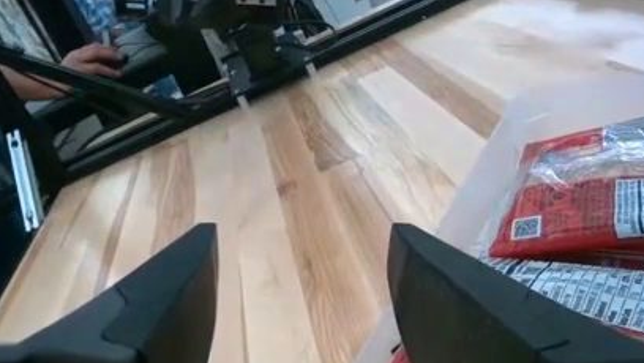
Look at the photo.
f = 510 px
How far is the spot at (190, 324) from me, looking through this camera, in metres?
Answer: About 0.079 m.
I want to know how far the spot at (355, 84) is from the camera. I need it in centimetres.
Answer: Roughly 67.4 cm from the viewpoint.
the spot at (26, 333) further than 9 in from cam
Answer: yes
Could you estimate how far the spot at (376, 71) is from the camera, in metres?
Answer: About 0.682 m from the camera.
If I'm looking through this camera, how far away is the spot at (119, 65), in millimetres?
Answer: The depth is 908 mm.
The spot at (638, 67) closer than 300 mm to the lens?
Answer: no
